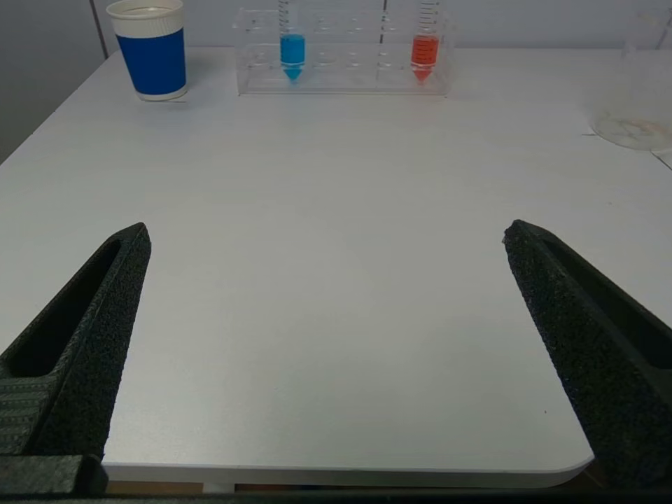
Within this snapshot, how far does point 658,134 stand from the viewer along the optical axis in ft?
1.449

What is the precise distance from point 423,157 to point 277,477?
305 millimetres

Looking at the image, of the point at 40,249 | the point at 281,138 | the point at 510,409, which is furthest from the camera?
the point at 281,138

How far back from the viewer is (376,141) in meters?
0.440

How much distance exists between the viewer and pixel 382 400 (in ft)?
0.765

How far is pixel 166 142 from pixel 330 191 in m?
0.177

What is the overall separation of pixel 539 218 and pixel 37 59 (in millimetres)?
770

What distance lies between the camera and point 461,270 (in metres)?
0.308

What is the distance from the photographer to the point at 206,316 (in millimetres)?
268

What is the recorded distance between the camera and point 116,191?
1.183 ft

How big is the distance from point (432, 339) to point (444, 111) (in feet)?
1.027

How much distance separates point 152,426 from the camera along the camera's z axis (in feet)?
0.705

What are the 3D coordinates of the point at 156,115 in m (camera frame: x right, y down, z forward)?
(-0.193, -0.146, 0.467)

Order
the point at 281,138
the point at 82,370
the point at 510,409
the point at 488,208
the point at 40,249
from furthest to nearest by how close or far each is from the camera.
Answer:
1. the point at 281,138
2. the point at 488,208
3. the point at 40,249
4. the point at 510,409
5. the point at 82,370

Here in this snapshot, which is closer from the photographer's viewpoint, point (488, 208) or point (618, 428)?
point (618, 428)

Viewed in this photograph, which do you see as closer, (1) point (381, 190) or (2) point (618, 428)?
(2) point (618, 428)

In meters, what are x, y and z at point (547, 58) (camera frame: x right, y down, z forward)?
(0.287, -0.265, 0.638)

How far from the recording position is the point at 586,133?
467 mm

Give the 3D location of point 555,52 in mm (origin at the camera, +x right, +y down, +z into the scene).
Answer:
(309, -284, 662)

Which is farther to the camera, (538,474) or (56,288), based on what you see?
(56,288)

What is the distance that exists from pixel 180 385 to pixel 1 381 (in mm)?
175

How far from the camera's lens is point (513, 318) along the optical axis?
0.279 metres

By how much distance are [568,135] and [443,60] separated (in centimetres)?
16.7
